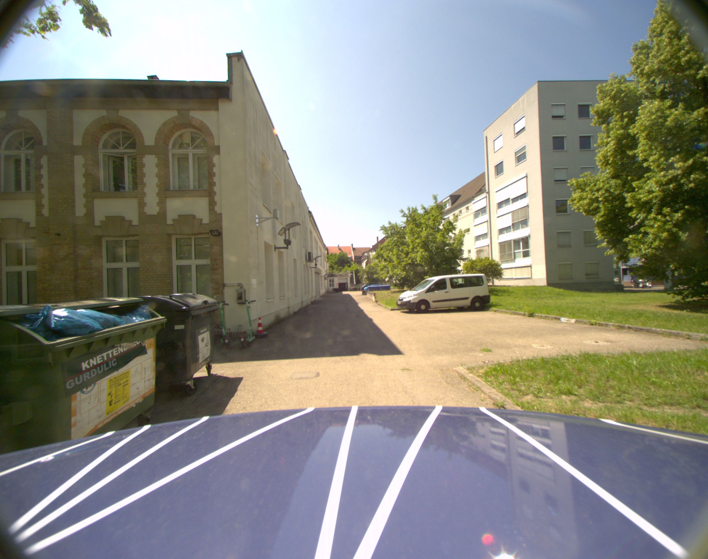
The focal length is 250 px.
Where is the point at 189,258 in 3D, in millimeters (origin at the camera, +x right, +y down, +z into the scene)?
(-5580, -816, 8384)

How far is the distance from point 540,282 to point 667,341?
850 inches

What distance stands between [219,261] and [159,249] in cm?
182

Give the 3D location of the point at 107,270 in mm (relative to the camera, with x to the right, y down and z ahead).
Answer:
(-7761, -371, 7777)

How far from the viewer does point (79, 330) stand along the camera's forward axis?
2081mm

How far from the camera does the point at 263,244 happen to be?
9.26 meters

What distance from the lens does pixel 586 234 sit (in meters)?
23.8

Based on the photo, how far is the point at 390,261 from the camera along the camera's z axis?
79.5 feet

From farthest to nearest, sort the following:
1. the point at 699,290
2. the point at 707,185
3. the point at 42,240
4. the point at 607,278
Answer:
1. the point at 607,278
2. the point at 699,290
3. the point at 707,185
4. the point at 42,240

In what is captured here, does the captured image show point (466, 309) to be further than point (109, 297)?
Yes

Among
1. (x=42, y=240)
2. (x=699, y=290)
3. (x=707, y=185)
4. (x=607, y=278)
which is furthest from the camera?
(x=607, y=278)

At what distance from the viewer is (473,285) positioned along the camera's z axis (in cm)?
1353

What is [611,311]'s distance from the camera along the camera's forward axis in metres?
10.5

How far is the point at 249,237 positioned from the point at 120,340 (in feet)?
19.4

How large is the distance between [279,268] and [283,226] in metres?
2.24

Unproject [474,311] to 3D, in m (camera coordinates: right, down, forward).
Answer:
(6.14, 1.49, 12.85)

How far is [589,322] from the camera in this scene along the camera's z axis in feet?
27.2

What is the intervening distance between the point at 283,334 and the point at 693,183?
1447cm

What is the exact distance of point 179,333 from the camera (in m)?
3.22

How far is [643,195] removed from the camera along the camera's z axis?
9.51m

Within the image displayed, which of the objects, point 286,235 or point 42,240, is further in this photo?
point 286,235

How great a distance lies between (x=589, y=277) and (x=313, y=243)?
2750 centimetres

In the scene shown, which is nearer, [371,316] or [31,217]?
[31,217]
